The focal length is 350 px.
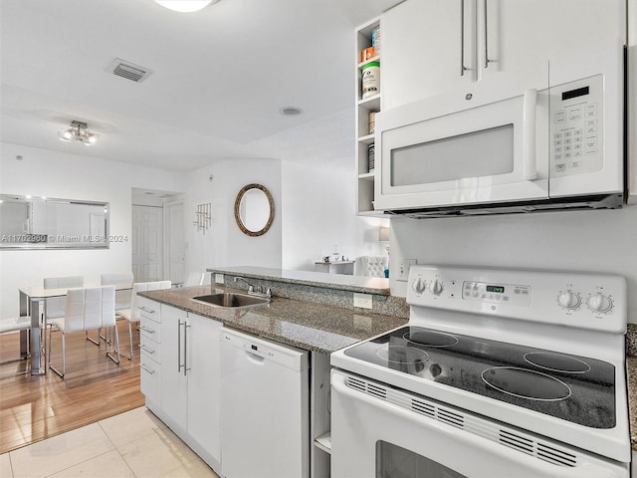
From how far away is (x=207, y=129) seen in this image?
2.95 metres

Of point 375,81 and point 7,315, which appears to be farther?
point 7,315

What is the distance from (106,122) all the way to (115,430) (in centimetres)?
299

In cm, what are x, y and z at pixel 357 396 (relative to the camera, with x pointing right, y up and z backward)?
(11, -46, -101)

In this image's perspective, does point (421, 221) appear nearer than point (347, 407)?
No

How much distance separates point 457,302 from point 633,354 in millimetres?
528

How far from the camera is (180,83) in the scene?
6.85ft

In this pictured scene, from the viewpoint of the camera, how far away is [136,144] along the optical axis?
14.6ft

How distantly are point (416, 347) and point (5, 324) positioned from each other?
11.7ft

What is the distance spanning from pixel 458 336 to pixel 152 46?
1.93m

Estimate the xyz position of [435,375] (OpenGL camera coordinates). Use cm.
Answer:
(32, -38, -96)

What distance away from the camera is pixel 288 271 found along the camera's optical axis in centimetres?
272

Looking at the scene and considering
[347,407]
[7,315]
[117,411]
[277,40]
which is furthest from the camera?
[7,315]

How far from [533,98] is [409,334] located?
2.93 feet

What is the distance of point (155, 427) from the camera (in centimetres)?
225

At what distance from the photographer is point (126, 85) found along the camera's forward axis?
2107 millimetres

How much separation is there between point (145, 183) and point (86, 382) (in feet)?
11.7

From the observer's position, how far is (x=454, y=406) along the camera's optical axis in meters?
0.86

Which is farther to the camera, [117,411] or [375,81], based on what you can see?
[117,411]

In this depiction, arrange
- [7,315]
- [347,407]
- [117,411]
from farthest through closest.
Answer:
[7,315] > [117,411] > [347,407]

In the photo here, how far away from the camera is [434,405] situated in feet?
2.89

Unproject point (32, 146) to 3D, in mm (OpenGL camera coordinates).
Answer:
(-3715, 1195, -4504)

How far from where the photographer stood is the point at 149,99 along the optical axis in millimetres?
2312
